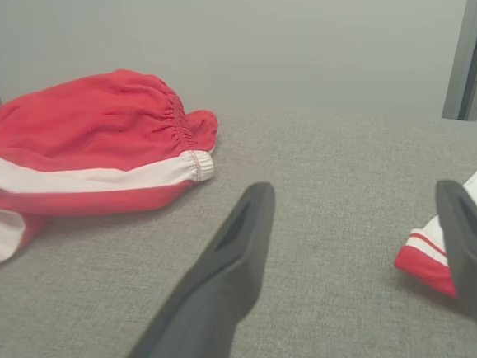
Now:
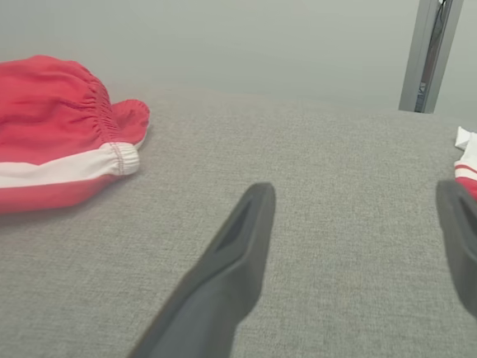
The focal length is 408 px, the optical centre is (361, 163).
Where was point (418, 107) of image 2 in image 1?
[462, 115]
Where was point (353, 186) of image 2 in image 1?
[414, 193]
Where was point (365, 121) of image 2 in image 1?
[417, 130]
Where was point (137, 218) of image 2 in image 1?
[216, 221]
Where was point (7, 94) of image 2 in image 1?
[96, 105]
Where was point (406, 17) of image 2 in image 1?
[451, 26]
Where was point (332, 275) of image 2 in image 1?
[401, 279]
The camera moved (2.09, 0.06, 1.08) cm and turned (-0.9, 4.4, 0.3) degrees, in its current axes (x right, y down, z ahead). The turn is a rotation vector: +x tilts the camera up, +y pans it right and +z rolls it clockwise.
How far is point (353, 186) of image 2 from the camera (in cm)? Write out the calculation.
Same point in image 1: (414, 193)
Lens distortion: small
Without the rotation = (414, 193) rotated by (0.9, -4.4, -0.3) degrees = (382, 186)
Shift in x = 382 - 353 = 29 px
Pixels from centre = 382 - 361 = 21 px
Depth = (focal length * move right - pixels from centre * move ahead) / shift = (408 * 2.09 - 21 * 1.08) / 29 = (852.72 - 22.68) / 29 = 830.04 / 29 = 28.6 cm
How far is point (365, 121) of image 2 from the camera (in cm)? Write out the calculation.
Same point in image 1: (417, 130)
Lens distortion: small
Without the rotation = (417, 130) rotated by (0.9, -4.4, -0.3) degrees = (385, 124)
Shift in x = 385 - 365 = 20 px
Pixels from centre = 385 - 361 = 24 px
Depth = (focal length * move right - pixels from centre * move ahead) / shift = (408 * 2.09 - 24 * 1.08) / 20 = (852.72 - 25.92) / 20 = 826.8 / 20 = 41.3 cm
